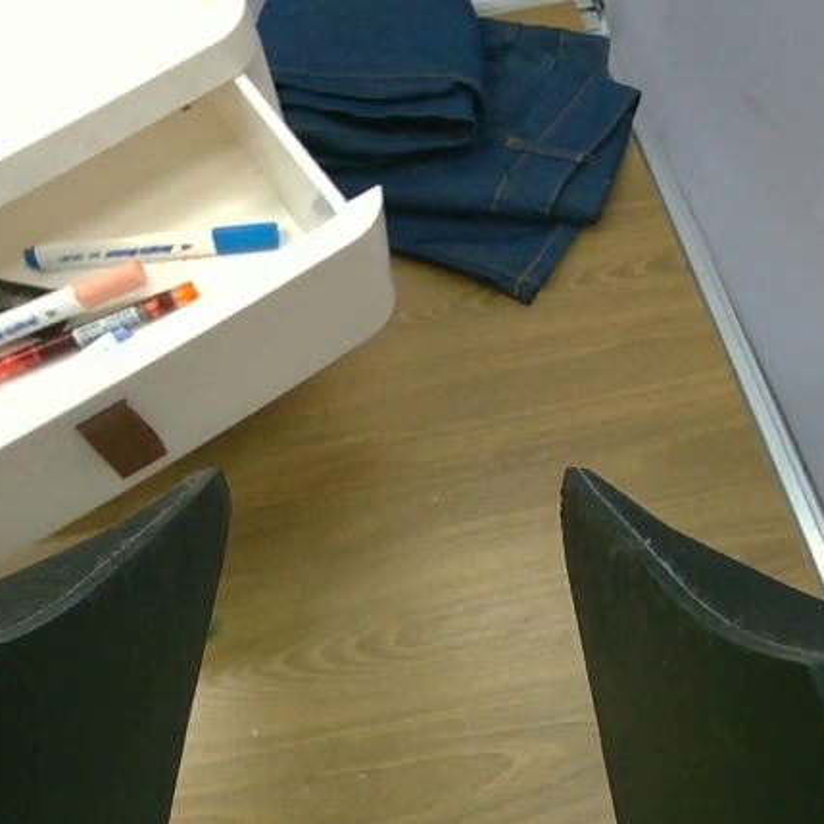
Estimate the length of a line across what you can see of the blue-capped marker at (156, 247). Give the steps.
Physical size ≈ 12.3 cm
Endpoints: (26, 260), (282, 235)
Apparent size = √((282 - 26)² + (260 - 235)²) = 257 px
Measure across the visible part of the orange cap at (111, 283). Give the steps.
Physical size ≈ 3.3 cm
Endpoints: (75, 297), (145, 271)
Apparent size = √((145 - 75)² + (297 - 271)²) = 75 px
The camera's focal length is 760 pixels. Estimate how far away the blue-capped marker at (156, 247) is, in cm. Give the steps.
Distance from the camera = focal length × physical size / apparent size = 760 × 12.3 / 257 = 36.4 cm
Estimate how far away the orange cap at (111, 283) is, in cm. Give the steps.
Distance from the camera = focal length × physical size / apparent size = 760 × 3.3 / 75 = 33.4 cm
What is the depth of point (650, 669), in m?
0.092
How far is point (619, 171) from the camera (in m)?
0.580
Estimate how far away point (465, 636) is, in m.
0.435
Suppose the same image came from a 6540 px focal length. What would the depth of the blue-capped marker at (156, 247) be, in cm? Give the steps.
Distance from the camera = focal length × physical size / apparent size = 6540 × 12.3 / 257 = 313.0 cm
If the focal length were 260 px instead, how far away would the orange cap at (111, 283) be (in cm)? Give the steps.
Distance from the camera = focal length × physical size / apparent size = 260 × 3.3 / 75 = 11.4 cm
